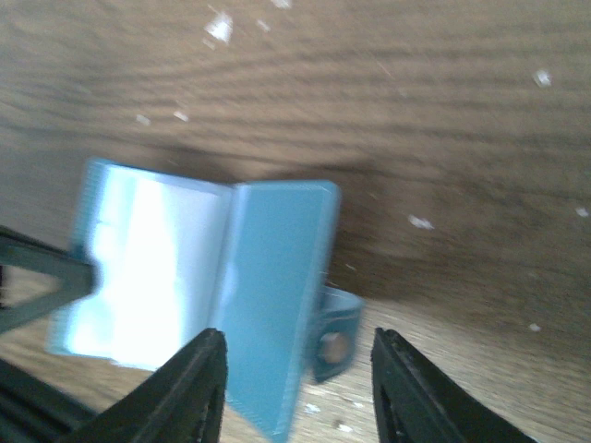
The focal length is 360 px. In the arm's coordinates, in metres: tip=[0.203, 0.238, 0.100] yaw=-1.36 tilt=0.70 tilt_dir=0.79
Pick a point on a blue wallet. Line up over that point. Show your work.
Blue wallet: pixel (191, 254)
Going straight down, the gripper lands at: (372, 315)
Error right in the picture ≈ -0.085 m
Error up in the picture ≈ 0.028 m
Picture right, in the arm's axes = (cos(yaw), sin(yaw)) = (cos(-1.36), sin(-1.36)) = (0.209, -0.978)
Picture up, in the arm's axes = (-sin(yaw), cos(yaw)) = (0.978, 0.209)
Move = error right * picture right + error up * picture up = -0.085 * (0.209, -0.978) + 0.028 * (0.978, 0.209) = (0.010, 0.089) m
Goal = tip + move = (0.203, 0.238) + (0.010, 0.089) = (0.213, 0.327) m
Length of the move = sqrt(0.010^2 + 0.089^2) = 0.090 m
Lined up to begin with (within 0.02 m)? 0.090 >= 0.02, so no
